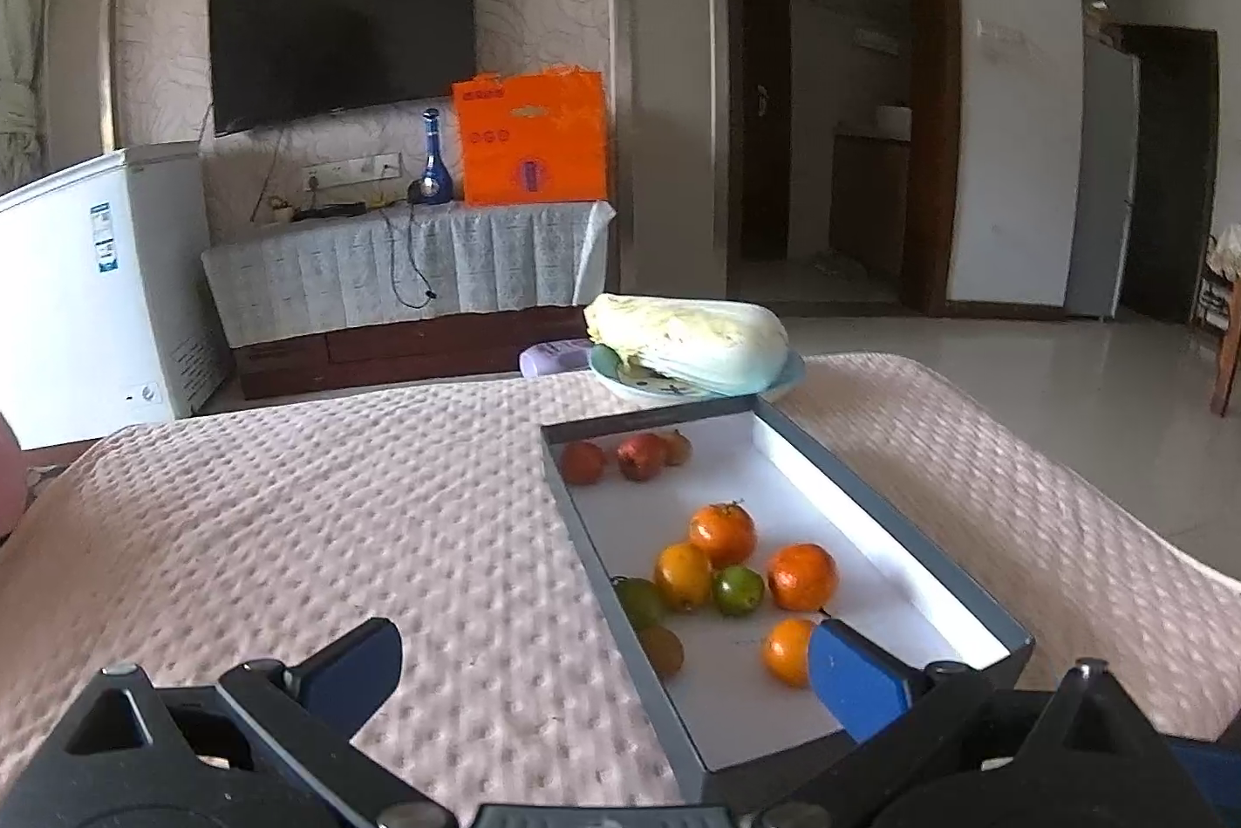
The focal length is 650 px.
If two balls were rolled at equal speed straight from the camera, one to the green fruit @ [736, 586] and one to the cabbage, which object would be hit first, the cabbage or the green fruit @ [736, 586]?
the green fruit
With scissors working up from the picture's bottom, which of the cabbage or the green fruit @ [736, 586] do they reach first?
the green fruit
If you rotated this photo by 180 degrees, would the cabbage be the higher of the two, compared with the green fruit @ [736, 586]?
no
